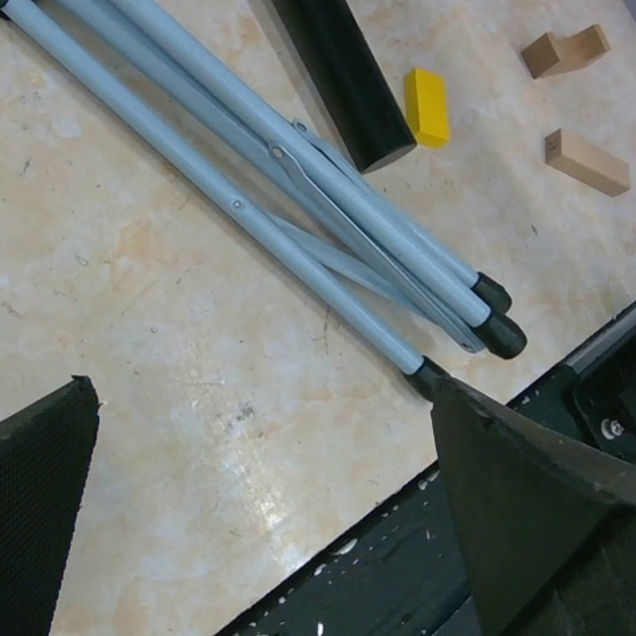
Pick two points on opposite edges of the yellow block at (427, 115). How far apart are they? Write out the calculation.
True size: about 5.4 cm
Edges: (422, 69), (431, 146)
Size in the image = sqrt((431 - 422)^2 + (146 - 69)^2) = 78 px
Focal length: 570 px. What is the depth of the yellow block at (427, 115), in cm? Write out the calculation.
Distance = focal length * true size / size in the image = 570 * 5.4 / 78 = 39.5 cm
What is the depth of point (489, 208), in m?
0.39
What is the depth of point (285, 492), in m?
0.28
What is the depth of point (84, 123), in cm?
28.7
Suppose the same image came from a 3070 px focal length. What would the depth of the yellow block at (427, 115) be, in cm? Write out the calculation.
Distance = focal length * true size / size in the image = 3070 * 5.4 / 78 = 212.5 cm
